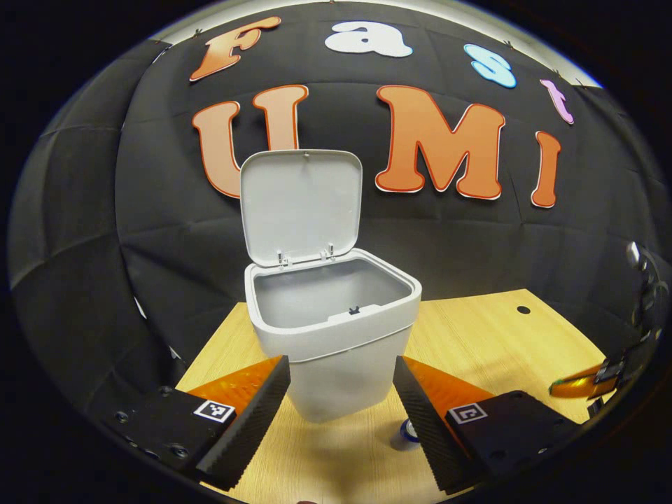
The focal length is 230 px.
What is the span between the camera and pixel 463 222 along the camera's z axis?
0.551 metres

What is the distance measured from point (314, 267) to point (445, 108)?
520 mm

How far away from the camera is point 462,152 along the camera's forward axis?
43.8 centimetres

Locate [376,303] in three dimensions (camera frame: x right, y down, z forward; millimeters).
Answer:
(77, 110, 408)

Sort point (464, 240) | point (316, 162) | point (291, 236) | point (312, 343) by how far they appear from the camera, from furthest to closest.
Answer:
1. point (464, 240)
2. point (291, 236)
3. point (316, 162)
4. point (312, 343)

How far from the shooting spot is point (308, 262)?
0.398m

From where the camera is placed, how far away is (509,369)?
0.351 metres

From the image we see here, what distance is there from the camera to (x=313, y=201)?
36.0cm

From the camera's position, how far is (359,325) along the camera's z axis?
219 mm

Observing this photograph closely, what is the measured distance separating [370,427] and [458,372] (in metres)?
0.253

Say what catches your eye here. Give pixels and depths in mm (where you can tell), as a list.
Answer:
- blue pop can (407, 432)
- white garbage bin (334, 343): 213 mm

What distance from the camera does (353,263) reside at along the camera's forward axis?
16.67 inches

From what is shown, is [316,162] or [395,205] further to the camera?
[395,205]

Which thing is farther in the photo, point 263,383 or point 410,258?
point 410,258

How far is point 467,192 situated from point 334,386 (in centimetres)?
57.3

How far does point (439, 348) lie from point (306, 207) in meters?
0.504

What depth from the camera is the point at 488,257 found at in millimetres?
620

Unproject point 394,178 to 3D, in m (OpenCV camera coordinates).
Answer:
(0.135, -0.194, 0.485)
